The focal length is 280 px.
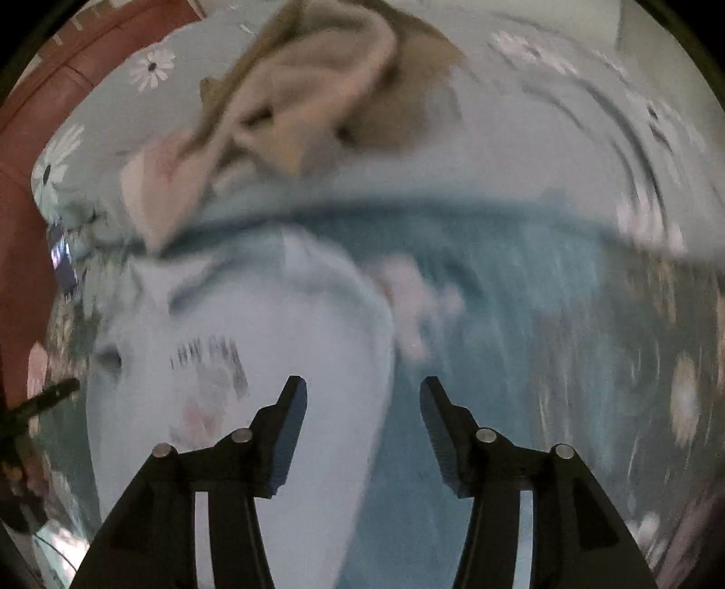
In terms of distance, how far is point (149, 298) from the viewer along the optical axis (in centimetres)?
28.1

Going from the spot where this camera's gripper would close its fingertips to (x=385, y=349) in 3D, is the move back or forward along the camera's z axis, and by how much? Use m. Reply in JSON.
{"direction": "forward", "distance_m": 0.074}

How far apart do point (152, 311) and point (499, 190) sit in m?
0.40

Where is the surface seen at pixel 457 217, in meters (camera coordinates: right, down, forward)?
(0.085, -0.079, 0.227)

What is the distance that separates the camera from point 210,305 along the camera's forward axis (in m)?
0.26

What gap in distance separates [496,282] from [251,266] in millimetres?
225

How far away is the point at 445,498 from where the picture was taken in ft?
0.50

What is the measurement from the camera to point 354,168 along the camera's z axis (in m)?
0.23

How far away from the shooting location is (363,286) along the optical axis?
225 millimetres

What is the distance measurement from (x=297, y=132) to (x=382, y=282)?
0.14 meters

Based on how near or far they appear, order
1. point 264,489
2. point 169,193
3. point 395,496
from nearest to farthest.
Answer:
1. point 264,489
2. point 395,496
3. point 169,193

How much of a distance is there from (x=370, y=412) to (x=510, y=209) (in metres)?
0.21

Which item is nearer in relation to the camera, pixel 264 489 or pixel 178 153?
pixel 264 489

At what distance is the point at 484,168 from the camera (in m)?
0.20

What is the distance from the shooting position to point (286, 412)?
91 mm

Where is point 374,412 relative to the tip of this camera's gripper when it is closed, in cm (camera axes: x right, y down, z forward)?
(0.9, 3.9, 5.9)

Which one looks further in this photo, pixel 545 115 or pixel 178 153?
pixel 178 153

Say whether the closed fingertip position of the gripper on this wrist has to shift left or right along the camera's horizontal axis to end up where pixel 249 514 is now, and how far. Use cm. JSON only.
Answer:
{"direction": "left", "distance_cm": 2.8}

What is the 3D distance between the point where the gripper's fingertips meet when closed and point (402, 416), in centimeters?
7.2

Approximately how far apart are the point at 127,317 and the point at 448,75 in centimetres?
53.5

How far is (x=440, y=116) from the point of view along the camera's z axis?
21.2cm

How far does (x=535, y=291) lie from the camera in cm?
18.9

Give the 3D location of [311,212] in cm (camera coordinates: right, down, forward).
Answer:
(-4.9, -9.5, 26.5)

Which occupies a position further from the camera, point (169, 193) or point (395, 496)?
point (169, 193)

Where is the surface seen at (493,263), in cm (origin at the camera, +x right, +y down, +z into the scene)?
(10.7, -3.6, 20.5)

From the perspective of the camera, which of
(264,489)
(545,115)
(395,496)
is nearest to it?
(264,489)

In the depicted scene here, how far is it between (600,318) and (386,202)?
0.22 meters
